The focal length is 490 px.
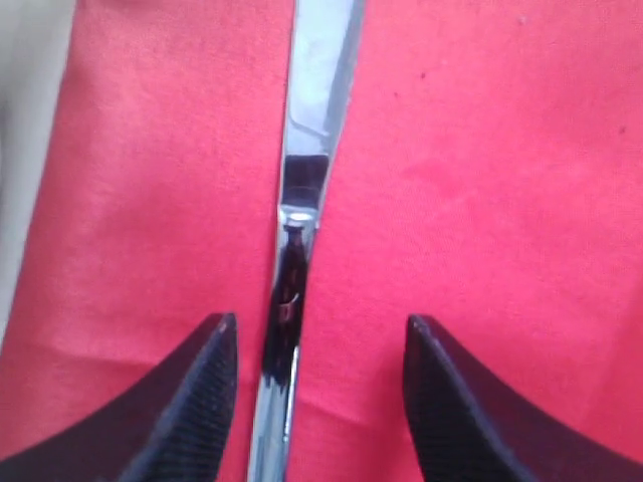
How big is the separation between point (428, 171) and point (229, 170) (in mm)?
51

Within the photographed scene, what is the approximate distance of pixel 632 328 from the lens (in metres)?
0.127

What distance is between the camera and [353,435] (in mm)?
133

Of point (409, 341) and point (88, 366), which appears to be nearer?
point (409, 341)

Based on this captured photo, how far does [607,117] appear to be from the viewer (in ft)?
0.403

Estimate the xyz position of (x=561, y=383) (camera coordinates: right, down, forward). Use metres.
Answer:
(0.062, 0.042, 0.129)

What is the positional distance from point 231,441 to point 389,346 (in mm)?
50

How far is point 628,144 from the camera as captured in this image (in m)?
0.123

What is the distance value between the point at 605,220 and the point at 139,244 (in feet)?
0.392

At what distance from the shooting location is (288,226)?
0.128 meters

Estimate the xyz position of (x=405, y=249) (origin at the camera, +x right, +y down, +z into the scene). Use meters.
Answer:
(0.022, 0.008, 0.128)

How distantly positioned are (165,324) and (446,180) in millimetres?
83

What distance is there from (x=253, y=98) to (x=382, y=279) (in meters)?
0.057

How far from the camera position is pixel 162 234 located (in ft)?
0.429

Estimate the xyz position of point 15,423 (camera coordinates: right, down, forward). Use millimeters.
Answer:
(-84, 56, 137)

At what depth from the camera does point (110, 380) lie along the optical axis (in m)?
0.135

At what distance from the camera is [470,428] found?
0.251 feet

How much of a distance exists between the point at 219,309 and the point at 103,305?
31mm

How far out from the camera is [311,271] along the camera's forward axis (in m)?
0.129
